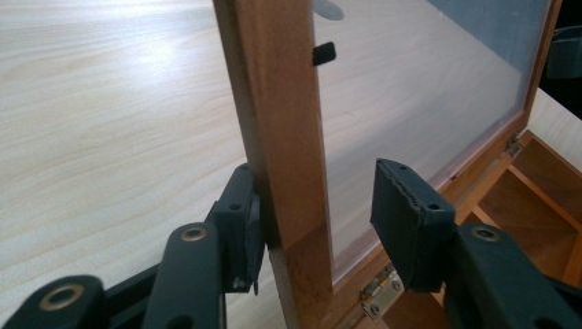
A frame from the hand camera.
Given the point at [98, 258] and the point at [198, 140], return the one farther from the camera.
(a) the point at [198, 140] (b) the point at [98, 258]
(a)
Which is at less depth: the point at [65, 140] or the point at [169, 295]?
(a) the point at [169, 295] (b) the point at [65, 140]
(a)
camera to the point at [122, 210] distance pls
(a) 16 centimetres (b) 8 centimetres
(a)
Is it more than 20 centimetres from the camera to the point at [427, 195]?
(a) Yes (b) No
(b)
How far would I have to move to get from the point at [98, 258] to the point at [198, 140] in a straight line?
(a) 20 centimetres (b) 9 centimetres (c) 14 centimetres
(b)
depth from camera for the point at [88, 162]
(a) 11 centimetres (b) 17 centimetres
(b)
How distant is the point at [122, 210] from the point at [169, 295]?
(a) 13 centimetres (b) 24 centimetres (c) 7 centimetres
(a)
